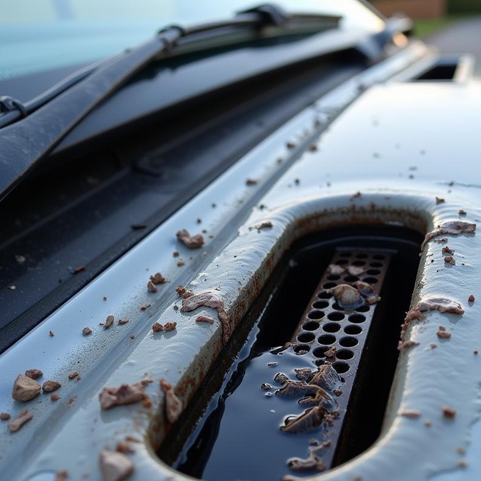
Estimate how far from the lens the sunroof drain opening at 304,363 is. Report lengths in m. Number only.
0.296
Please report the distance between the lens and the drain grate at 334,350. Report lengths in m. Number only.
0.300
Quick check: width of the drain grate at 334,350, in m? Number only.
0.024
